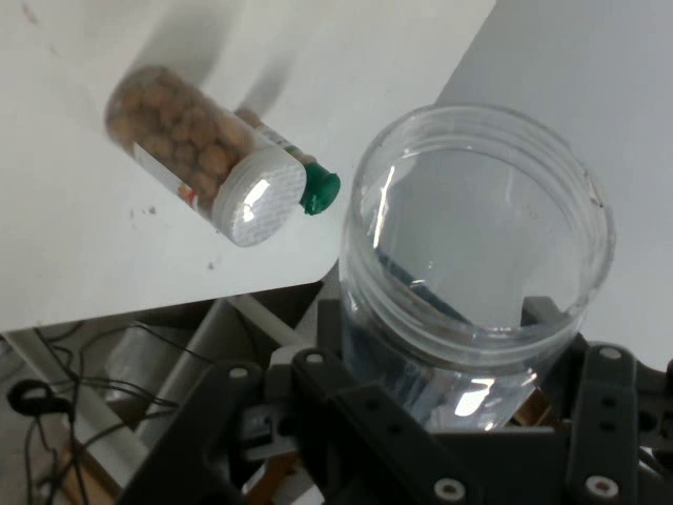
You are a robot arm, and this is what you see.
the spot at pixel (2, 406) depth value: 1.464 m
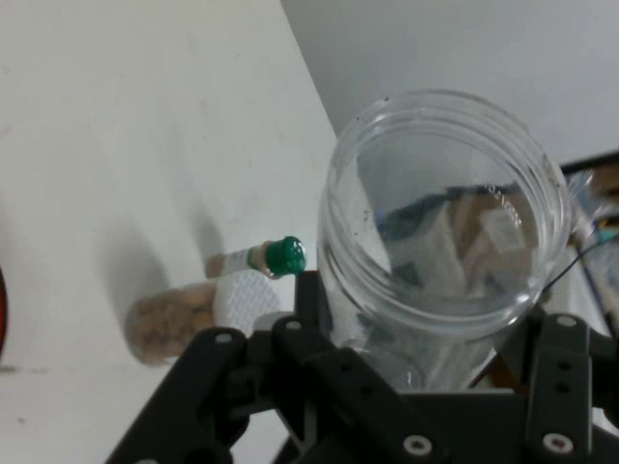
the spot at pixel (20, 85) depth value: 0.467 m
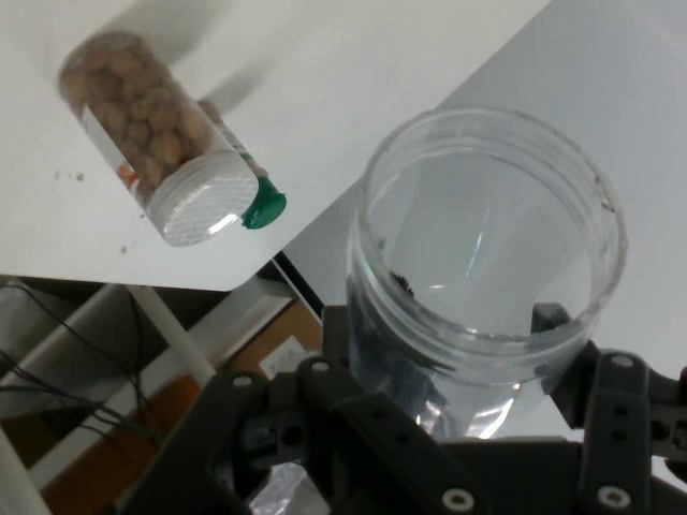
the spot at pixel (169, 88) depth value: 0.384 m
